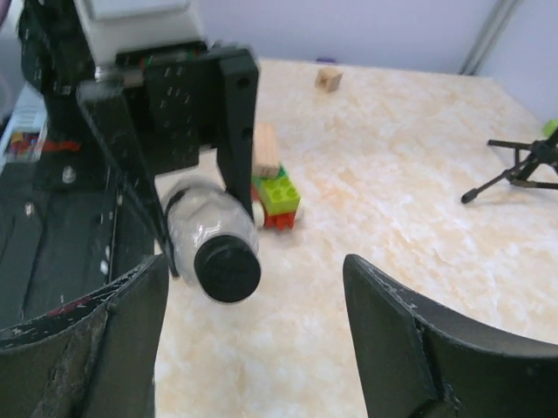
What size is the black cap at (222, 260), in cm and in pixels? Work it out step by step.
True size: about 3.2 cm
Edge pixels: (212, 239), (242, 299)
Size in the image = sqrt((242 - 212)^2 + (299 - 239)^2) = 67 px
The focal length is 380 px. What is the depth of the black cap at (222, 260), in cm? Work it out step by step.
Distance from the camera = focal length * true size / size in the image = 380 * 3.2 / 67 = 18.1 cm
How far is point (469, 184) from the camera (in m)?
0.53
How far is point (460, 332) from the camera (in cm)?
7.7
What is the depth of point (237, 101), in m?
0.21
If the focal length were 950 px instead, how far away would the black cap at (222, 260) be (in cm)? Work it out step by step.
Distance from the camera = focal length * true size / size in the image = 950 * 3.2 / 67 = 45.4 cm
